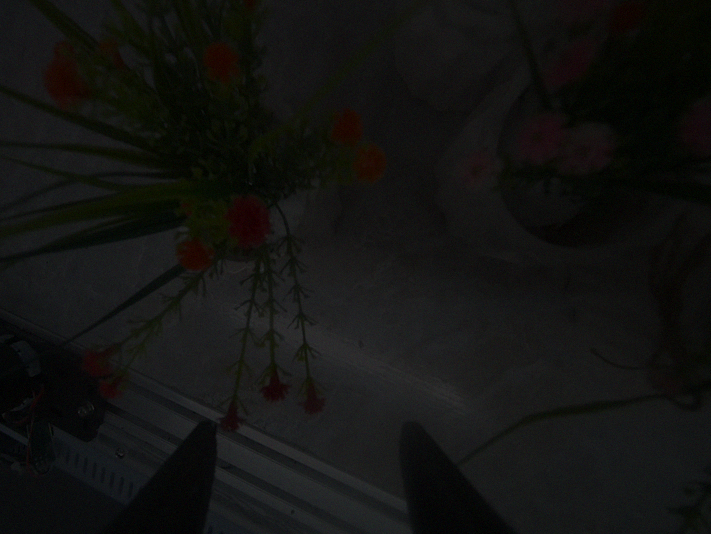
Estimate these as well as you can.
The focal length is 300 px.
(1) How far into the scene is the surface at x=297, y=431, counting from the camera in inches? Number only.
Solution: 9.6
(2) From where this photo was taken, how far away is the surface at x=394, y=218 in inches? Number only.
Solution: 8.7
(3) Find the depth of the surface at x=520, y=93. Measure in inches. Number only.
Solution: 5.5
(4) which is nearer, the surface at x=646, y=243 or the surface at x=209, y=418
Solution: surface at x=646, y=243
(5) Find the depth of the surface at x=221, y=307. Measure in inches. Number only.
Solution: 9.6
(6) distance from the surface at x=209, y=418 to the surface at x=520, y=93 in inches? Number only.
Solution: 12.1
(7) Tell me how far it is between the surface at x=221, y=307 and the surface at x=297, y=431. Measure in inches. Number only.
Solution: 4.6
